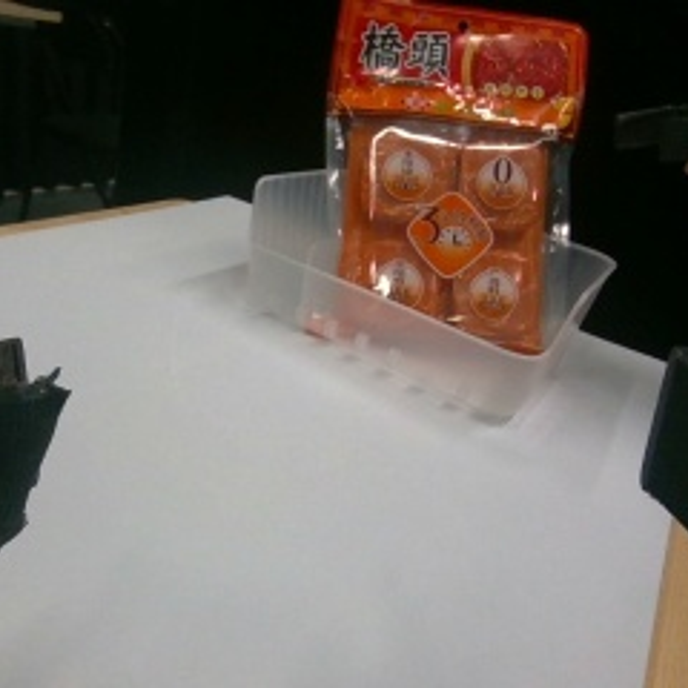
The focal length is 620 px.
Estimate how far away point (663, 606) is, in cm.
27.5
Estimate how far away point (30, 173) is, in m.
2.484
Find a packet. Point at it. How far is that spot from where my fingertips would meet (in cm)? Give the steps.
Where the fingertips would meet: pixel (334, 385), depth ≈ 11.4 cm
Packet: pixel (457, 96), depth ≈ 43.0 cm
Forward = object depth − fingertip depth = 43.0 − 11.4 = 31.6 cm
Right of the fingertips ≈ 11.2 cm
Down from the fingertips ≈ -18.0 cm
Distance = √(forward² + right² + down²) = √(31.6² + 11.2² + (-18.0)²) = 38.1 cm
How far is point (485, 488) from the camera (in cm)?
32.8
